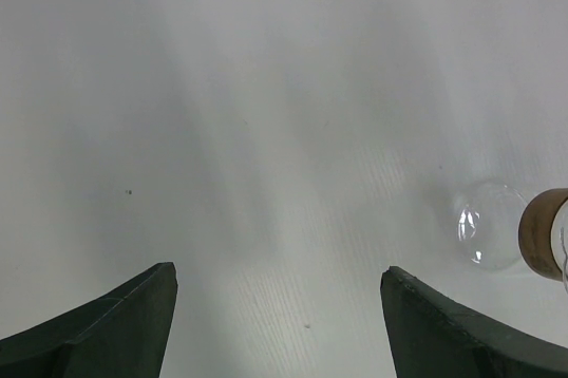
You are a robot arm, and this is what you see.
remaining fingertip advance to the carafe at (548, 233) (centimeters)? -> Around 9.4 cm to go.
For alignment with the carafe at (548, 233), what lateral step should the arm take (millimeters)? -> Estimate: 185 mm right.
